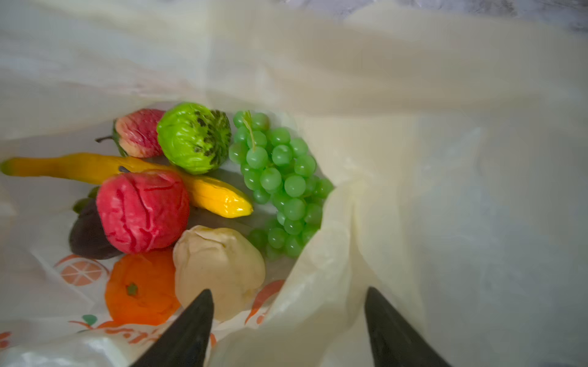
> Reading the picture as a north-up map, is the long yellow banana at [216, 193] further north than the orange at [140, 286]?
Yes
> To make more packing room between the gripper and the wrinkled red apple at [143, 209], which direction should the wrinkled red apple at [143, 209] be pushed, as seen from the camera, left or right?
Left
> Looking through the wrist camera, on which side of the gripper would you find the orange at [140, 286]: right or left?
Left
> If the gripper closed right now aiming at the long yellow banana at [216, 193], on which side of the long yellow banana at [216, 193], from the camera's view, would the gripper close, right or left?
Right
